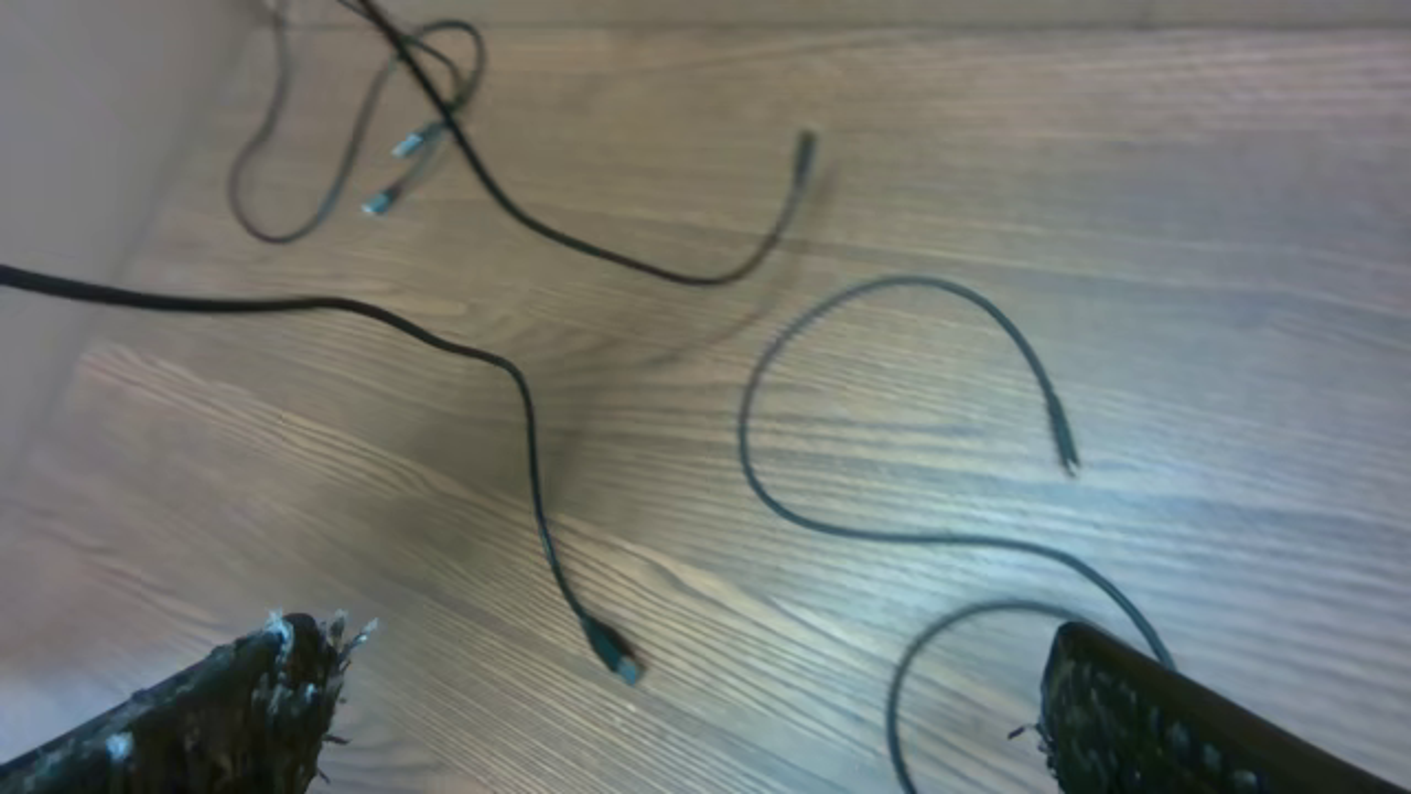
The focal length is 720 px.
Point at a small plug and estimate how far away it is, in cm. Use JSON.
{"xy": [609, 642], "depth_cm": 41.4}
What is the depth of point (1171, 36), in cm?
40.1
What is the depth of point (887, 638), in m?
0.36
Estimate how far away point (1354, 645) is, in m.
0.29
